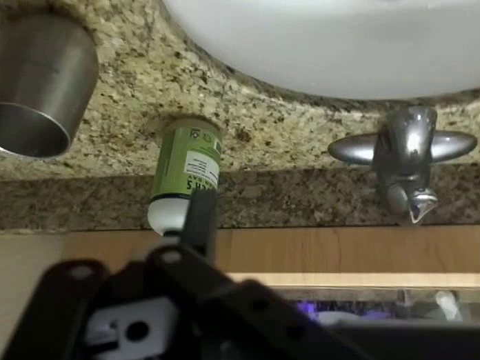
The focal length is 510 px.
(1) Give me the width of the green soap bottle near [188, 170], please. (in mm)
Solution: 67 millimetres.
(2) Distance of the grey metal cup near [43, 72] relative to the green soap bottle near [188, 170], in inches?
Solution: 7.0 inches.
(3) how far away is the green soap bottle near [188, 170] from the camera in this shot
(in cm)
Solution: 52.4 centimetres.
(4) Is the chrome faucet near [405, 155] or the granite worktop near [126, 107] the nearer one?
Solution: The chrome faucet.
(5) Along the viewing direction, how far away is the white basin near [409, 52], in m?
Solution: 0.491 metres.
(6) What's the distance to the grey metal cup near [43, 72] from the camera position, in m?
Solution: 0.400 metres.
